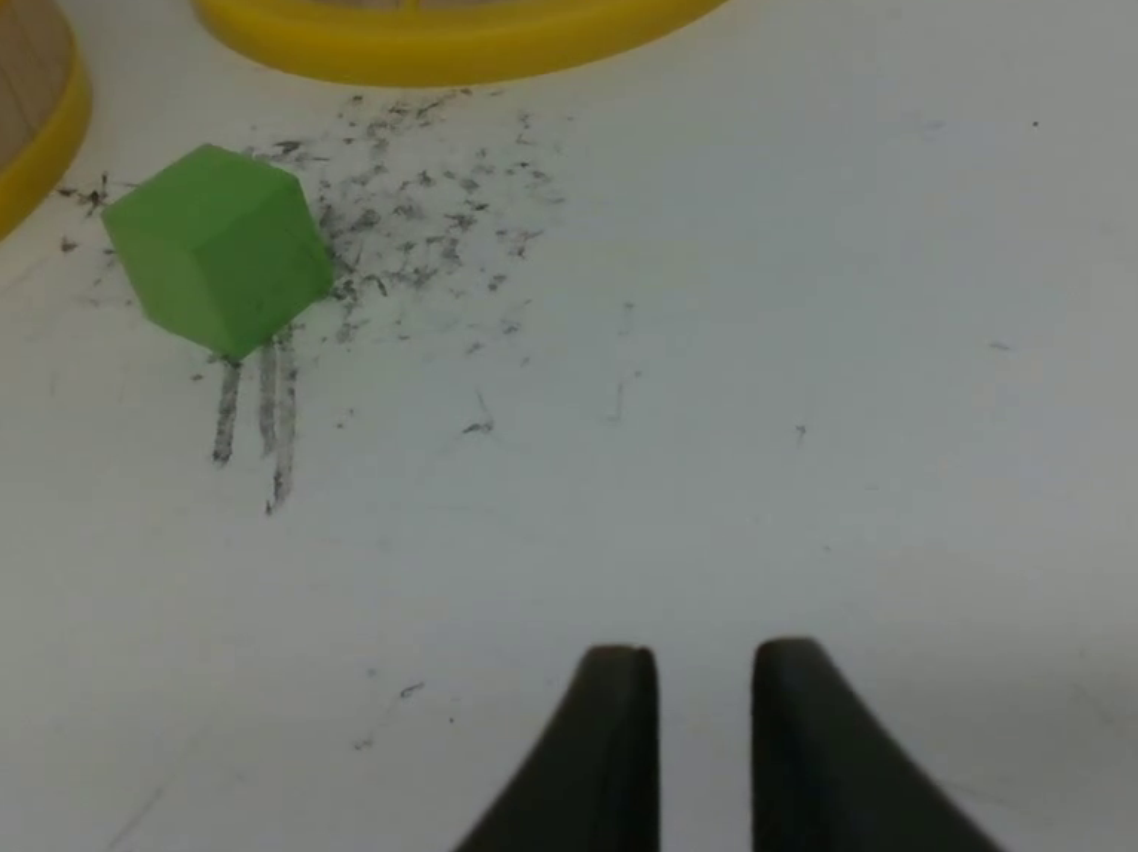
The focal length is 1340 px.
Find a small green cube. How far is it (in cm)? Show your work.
Position in the image: (222, 250)
Opposite edges: (168, 166), (276, 329)
Apparent size = √((276 - 168)² + (329 - 166)²) = 196 px
Actual size ≈ 4.7 cm
Distance from the camera = focal length × actual size / apparent size = 1340 × 4.7 / 196 = 32.1 cm
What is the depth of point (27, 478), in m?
0.313
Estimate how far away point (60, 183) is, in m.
0.399
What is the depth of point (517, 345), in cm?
33.1
